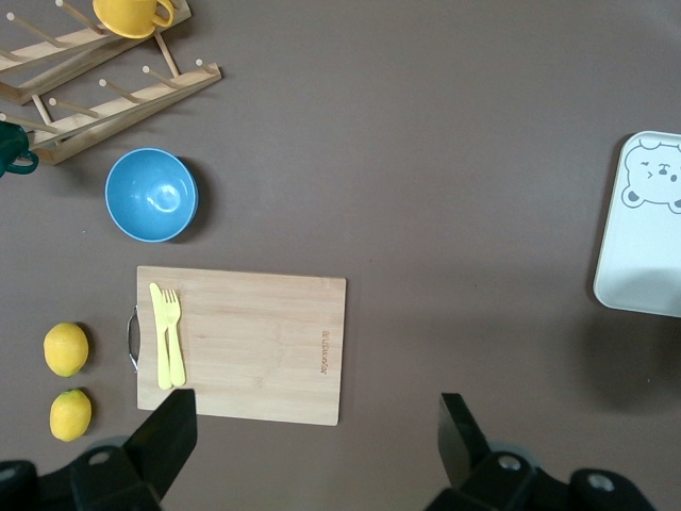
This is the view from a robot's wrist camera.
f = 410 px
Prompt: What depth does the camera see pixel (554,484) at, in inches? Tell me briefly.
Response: Looking through the camera, pixel (554,484) is about 4.2 in away.

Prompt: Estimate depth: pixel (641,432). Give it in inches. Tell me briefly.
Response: The z-distance from the camera to pixel (641,432) is 25.8 in.

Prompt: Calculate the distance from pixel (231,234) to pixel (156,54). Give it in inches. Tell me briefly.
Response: The distance from pixel (231,234) to pixel (156,54) is 11.5 in.

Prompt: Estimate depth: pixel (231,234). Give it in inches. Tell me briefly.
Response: Relative to the camera, pixel (231,234) sits at a depth of 25.4 in.

